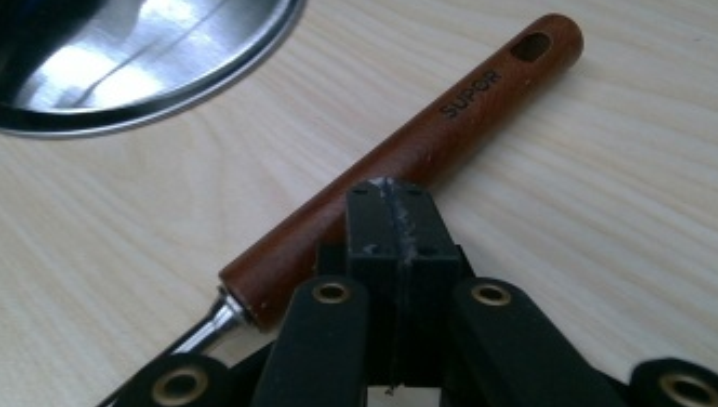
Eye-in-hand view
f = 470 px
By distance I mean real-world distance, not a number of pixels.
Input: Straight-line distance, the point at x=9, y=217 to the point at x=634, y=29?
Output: I get 8.1 inches.
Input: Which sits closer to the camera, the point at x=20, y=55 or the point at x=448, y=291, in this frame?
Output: It's the point at x=448, y=291.
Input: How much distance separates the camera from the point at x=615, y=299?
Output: Depth: 4.4 inches.
